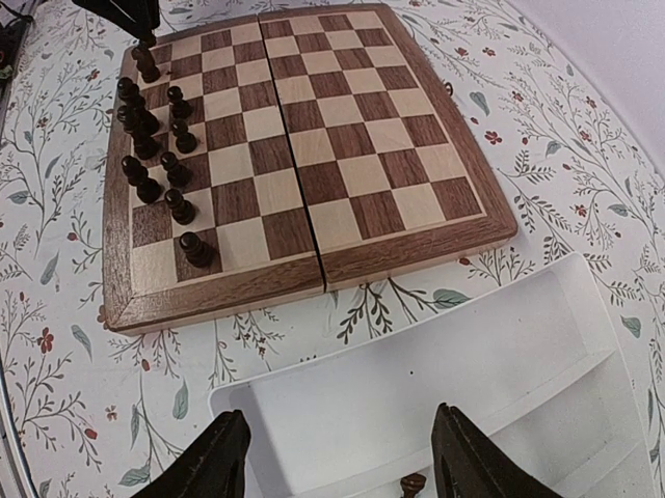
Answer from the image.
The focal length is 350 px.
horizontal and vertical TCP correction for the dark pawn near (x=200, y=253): Left by 7.8 cm, then up by 0.1 cm.
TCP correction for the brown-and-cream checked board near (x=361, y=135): Right by 1.9 cm, then up by 5.5 cm.
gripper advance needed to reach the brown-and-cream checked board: 19.7 cm.
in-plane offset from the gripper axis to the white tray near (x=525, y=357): Right by 13.5 cm, then down by 7.7 cm.
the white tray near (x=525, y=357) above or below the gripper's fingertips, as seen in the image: Above.
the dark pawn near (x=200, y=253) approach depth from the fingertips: 11.2 cm.
